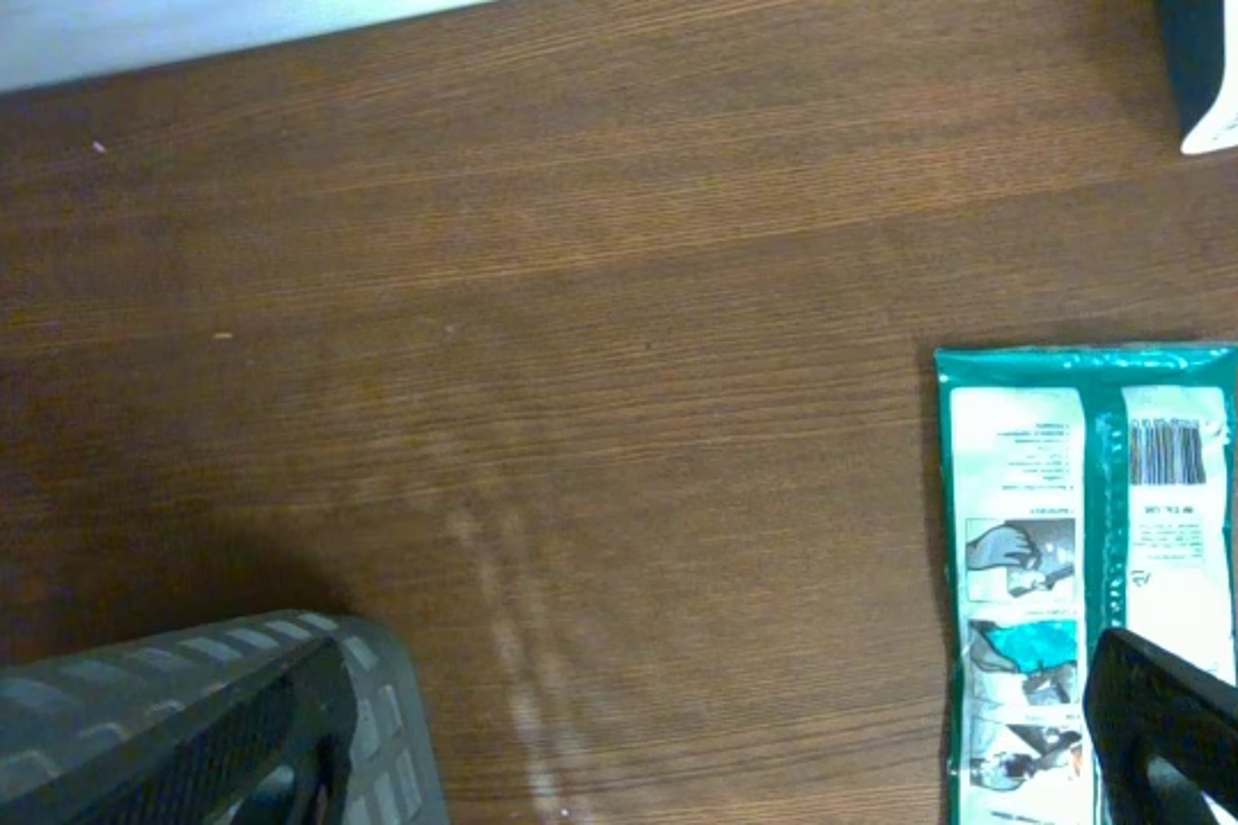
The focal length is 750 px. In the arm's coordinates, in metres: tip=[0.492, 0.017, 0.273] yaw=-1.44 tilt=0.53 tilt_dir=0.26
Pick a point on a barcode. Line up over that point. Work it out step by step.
Barcode: pixel (1163, 436)
Where the gripper would land: (765, 517)
Gap right in the picture ≈ 0.187 m
Gap up in the picture ≈ 0.041 m
Picture right, in the arm's axes = (cos(yaw), sin(yaw)) = (cos(-1.44), sin(-1.44)) = (0.130, -0.991)
Picture up, in the arm's axes = (-sin(yaw), cos(yaw)) = (0.991, 0.130)
Move = gap right * picture right + gap up * picture up = 0.187 * (0.130, -0.991) + 0.041 * (0.991, 0.130) = (0.065, -0.180) m
New position = tip + move = (0.492, 0.017) + (0.065, -0.180) = (0.557, -0.163) m
Distance to move = sqrt(0.065^2 + (-0.180)^2) = 0.191 m
Lined up before the move (within 0.02 m)? 0.191 >= 0.02, so no
